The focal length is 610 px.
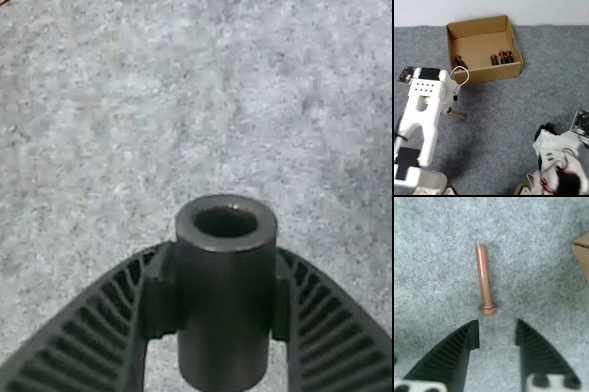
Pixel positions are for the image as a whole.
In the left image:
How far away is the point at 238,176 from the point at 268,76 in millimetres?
43

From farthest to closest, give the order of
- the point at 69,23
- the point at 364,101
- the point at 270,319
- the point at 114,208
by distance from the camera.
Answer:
the point at 69,23, the point at 114,208, the point at 364,101, the point at 270,319

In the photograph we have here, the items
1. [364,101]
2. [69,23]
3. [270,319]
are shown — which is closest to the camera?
[270,319]

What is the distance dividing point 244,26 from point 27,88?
10.3 cm

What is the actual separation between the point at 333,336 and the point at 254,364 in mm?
32

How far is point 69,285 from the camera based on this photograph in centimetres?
24.9

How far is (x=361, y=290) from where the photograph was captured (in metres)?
0.208

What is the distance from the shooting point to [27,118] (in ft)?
0.915

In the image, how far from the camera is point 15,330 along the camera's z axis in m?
0.254

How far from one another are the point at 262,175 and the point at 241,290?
0.119m

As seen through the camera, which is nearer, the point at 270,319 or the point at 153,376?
the point at 270,319

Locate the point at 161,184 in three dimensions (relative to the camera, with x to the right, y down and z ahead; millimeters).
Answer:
(-14, -5, 246)

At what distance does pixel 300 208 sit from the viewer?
0.223 m

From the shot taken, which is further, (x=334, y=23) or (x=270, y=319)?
(x=334, y=23)

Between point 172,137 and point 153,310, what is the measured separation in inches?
5.47

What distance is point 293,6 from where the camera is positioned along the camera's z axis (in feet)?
0.809

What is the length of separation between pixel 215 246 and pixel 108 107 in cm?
16.4

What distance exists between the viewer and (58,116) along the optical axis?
0.896ft

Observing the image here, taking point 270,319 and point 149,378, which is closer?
point 270,319

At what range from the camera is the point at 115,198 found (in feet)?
0.827

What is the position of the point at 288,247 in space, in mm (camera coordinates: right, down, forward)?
(34, 19, 220)

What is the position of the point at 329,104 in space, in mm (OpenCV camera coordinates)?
(51, -35, 230)

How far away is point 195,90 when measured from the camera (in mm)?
252
